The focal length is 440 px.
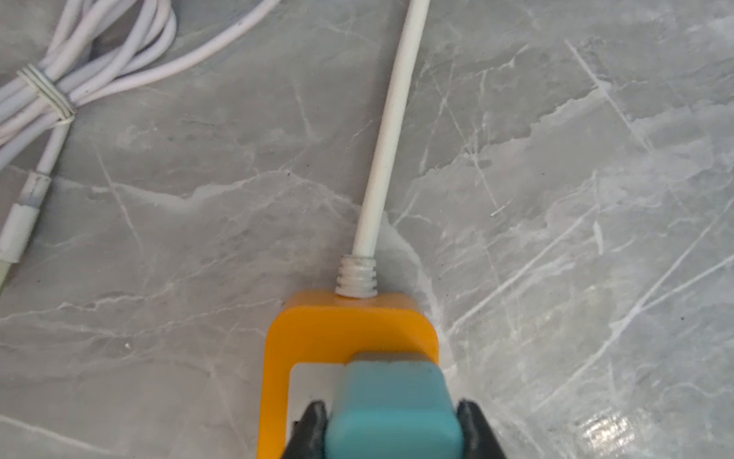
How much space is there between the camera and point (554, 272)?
0.162 metres

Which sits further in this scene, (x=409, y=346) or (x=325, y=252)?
(x=325, y=252)

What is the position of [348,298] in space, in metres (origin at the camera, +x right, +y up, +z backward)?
(-0.005, -0.019, -0.141)

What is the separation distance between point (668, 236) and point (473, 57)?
0.321 feet

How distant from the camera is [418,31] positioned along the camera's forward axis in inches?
6.28

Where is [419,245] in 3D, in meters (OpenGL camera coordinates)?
(0.019, -0.004, -0.161)

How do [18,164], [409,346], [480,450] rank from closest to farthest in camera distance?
[480,450]
[409,346]
[18,164]

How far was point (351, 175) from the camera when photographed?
16.1cm

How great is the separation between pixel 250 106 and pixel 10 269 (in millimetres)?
93

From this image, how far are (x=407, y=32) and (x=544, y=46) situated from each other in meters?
0.054

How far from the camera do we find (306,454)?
83 mm

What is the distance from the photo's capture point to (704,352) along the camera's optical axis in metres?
0.164

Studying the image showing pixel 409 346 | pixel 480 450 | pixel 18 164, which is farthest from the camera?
pixel 18 164

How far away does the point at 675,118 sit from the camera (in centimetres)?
16.3

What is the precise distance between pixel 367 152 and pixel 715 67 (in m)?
0.144

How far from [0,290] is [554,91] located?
204 millimetres

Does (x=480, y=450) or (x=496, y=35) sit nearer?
(x=480, y=450)

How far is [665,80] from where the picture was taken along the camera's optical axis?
16.3 cm

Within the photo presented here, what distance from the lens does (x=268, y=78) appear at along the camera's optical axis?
0.160 meters

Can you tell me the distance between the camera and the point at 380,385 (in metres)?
0.098

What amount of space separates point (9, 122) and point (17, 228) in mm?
31

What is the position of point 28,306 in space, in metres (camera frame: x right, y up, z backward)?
(-0.112, -0.022, -0.159)

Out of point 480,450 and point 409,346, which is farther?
point 409,346
